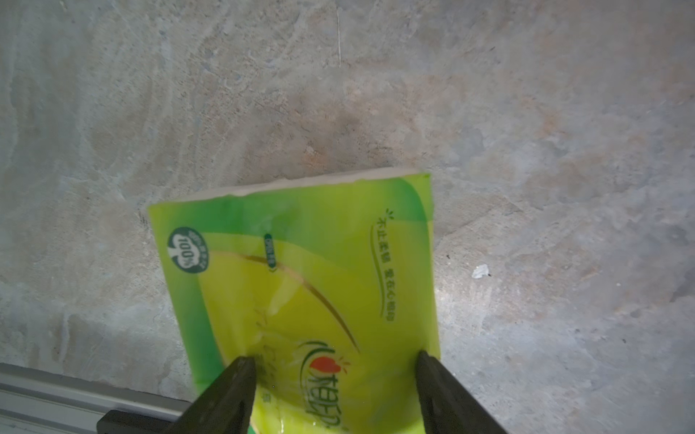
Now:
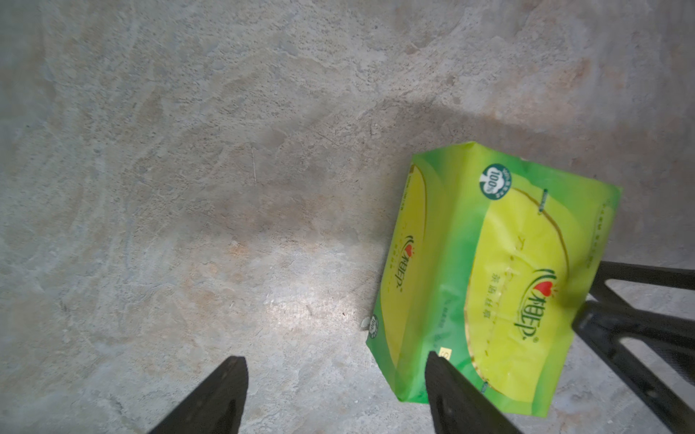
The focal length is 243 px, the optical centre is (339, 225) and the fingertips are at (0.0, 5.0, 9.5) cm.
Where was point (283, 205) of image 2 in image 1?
[376, 95]
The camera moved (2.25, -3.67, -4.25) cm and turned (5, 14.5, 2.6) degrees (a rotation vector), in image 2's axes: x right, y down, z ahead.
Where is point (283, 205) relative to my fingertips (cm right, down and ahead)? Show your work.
Same point in image 1: (376, 95)
Lens distortion: small
Without the rotation = (376, 95) rotated by (-5, -14.5, -2.6) degrees = (309, 121)
Parallax in y = 121 - 205 = -84 px
Pixels from centre = 121 - 225 = -104 px
Depth = (focal length * move down - pixels from centre * move ahead) / parallax = (243 * (-3.67) - (-104) * (-4.25)) / (-84) = (-891.81 - 442) / (-84) = -1333.81 / (-84) = 15.9 cm
Right of the camera = (x - centre x) * depth / focal length = (283 - 339) * 15.9 / 243 = -3.7 cm
Down from the camera = (y - centre y) * depth / focal length = (205 - 225) * 15.9 / 243 = -1.3 cm
Offset = (right, down, depth) - fingertips = (-3.7, -1.3, 15.9) - (0.0, 5.0, 9.5) = (-3.7, -6.3, 6.4) cm
Between the fingers? no
